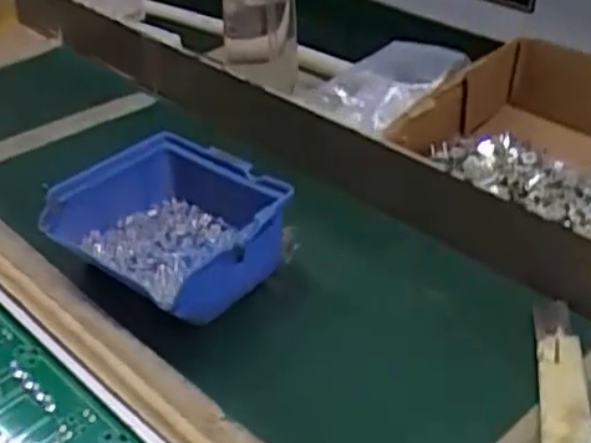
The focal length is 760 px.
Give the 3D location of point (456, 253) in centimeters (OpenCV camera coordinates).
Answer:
(8.9, 1.8, 42.4)

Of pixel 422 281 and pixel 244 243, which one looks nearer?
pixel 244 243

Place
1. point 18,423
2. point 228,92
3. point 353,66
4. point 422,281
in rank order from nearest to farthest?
point 18,423 < point 422,281 < point 228,92 < point 353,66

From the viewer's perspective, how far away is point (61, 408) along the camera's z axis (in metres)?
0.353

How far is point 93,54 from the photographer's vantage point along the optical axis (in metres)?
0.658

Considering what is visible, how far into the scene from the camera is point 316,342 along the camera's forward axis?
399mm

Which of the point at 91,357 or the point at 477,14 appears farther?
the point at 477,14

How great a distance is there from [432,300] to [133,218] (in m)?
0.172

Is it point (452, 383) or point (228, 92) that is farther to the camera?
point (228, 92)

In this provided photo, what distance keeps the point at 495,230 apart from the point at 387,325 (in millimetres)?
75

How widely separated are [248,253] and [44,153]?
224 mm

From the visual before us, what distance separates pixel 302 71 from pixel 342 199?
466 millimetres

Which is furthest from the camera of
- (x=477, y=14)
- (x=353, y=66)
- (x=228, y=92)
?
(x=477, y=14)

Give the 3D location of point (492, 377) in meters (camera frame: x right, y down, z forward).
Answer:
(0.097, 0.077, 0.376)

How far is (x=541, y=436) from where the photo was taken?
323mm

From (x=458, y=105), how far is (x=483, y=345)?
33.6 cm

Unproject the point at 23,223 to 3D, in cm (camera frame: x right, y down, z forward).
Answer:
(-16.2, 0.1, 45.0)

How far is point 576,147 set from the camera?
0.696 m

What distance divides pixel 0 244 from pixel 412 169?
23.7 cm

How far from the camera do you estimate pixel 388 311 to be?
0.403 meters

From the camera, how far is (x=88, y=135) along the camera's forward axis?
550mm

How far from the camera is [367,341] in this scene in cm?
39.5

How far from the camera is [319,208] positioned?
472 mm
